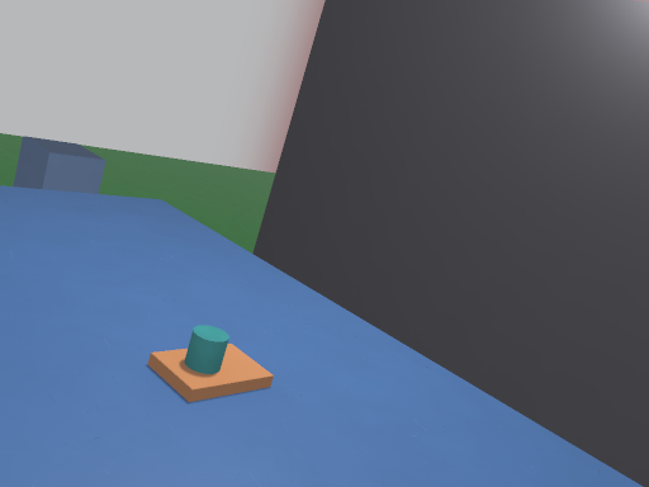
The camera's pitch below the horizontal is 13 deg.
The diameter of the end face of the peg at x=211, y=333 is 2.8 cm.
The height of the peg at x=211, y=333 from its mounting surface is 2.7 cm.
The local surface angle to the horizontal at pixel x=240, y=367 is 0 deg.
